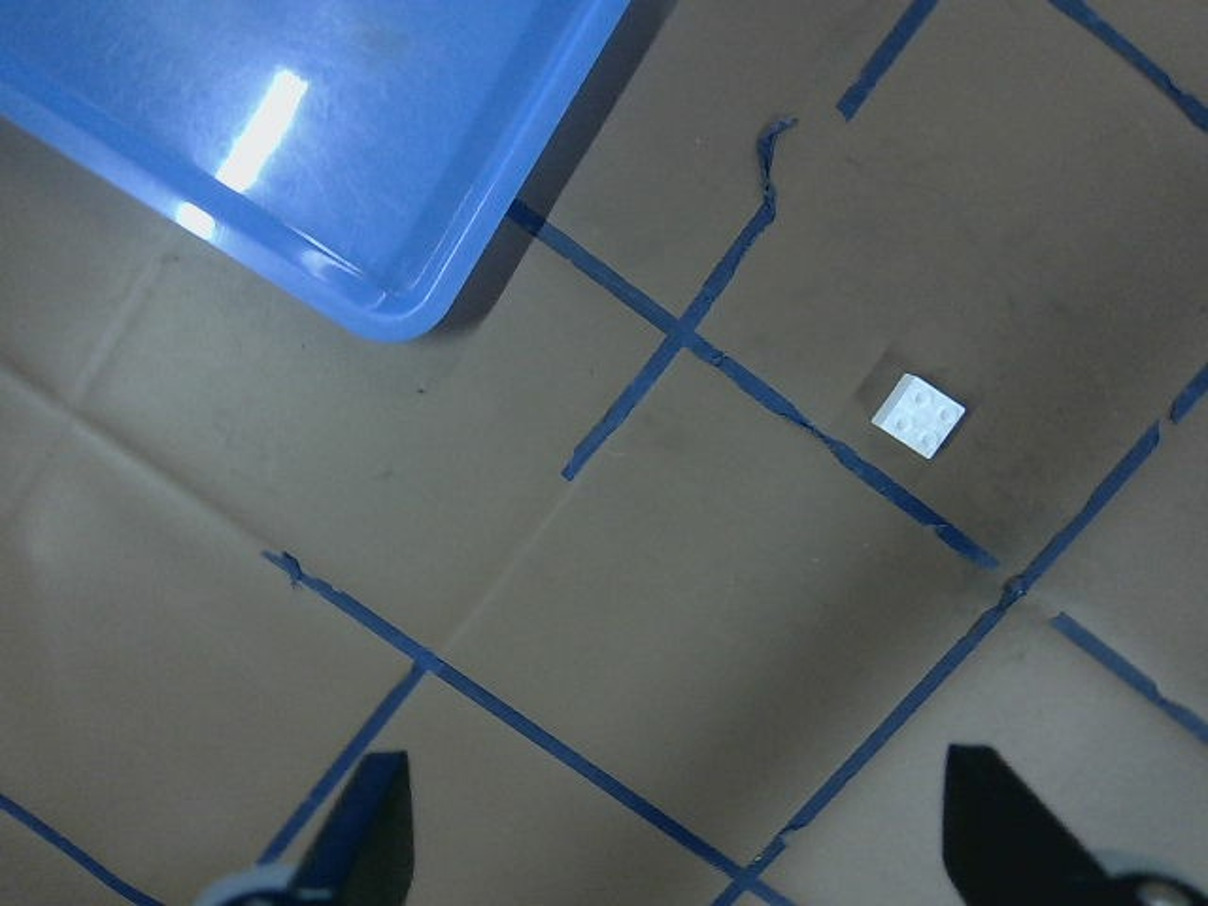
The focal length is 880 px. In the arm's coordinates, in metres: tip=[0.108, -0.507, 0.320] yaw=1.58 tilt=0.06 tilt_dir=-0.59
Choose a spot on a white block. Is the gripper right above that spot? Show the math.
White block: pixel (920, 416)
Where the gripper would land: (650, 464)
Gap right in the image ≈ 0.139 m
Gap up in the image ≈ 0.027 m
Image right, in the arm's axes = (cos(yaw), sin(yaw)) = (cos(1.58), sin(1.58)) = (-0.009, 1.000)
Image up, in the arm's axes = (-sin(yaw), cos(yaw)) = (-1.000, -0.009)
Move = gap right × image right + gap up × image up = 0.139 × (-0.009, 1.000) + 0.027 × (-1.000, -0.009) = (-0.028, 0.139) m
Goal = tip + move = (0.108, -0.507) + (-0.028, 0.139) = (0.080, -0.368) m
Length of the move = √((-0.028)² + 0.139²) = 0.142 m
Lined up (within 0.02 m)? 0.142 ≥ 0.02, so no
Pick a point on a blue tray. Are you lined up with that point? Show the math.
Blue tray: pixel (350, 142)
Where the gripper would land: (650, 464)
Gap right in the image ≈ -0.151 m
Gap up in the image ≈ 0.173 m
Image right, in the arm's axes = (cos(yaw), sin(yaw)) = (cos(1.58), sin(1.58)) = (-0.009, 1.000)
Image up, in the arm's axes = (-sin(yaw), cos(yaw)) = (-1.000, -0.009)
Move = gap right × image right + gap up × image up = -0.151 × (-0.009, 1.000) + 0.173 × (-1.000, -0.009) = (-0.172, -0.153) m
Goal = tip + move = (0.108, -0.507) + (-0.172, -0.153) = (-0.064, -0.660) m
Length of the move = √((-0.172)² + (-0.153)²) = 0.230 m
Lined up (within 0.02 m)? 0.230 ≥ 0.02, so no
